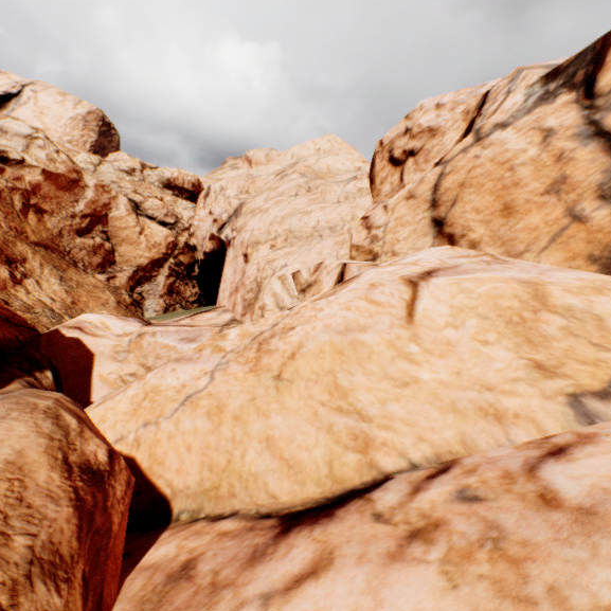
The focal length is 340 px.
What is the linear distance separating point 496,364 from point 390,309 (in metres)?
2.06

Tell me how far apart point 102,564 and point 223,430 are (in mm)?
2694

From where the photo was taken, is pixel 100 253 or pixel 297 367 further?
pixel 100 253

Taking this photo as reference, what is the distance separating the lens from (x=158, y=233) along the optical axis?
2152 cm

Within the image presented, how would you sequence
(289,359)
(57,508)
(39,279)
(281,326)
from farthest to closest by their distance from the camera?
(39,279) > (281,326) > (289,359) > (57,508)

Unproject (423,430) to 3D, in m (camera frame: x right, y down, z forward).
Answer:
(1.71, 1.80, 4.94)

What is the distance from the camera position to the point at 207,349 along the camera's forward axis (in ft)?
28.1

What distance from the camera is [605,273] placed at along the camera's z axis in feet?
20.6

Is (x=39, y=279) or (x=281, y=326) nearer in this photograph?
(x=281, y=326)

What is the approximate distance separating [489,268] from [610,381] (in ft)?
10.6

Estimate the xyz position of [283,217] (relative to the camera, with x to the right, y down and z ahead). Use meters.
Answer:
(-1.03, -4.16, 15.86)

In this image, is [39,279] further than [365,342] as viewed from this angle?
Yes

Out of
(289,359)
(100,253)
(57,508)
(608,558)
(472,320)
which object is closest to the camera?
(608,558)

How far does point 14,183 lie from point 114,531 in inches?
698

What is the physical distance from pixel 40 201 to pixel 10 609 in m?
18.8

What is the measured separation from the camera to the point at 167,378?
7.96 metres

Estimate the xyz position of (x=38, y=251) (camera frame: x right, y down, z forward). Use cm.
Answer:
(-1212, -248, 1565)

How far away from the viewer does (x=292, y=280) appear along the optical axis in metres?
12.2

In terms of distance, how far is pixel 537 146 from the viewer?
26.3 ft

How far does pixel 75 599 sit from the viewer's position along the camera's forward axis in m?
2.96

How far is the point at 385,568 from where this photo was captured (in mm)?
2668

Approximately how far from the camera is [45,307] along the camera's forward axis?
14697mm

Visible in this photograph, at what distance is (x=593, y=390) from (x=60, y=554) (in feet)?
21.0
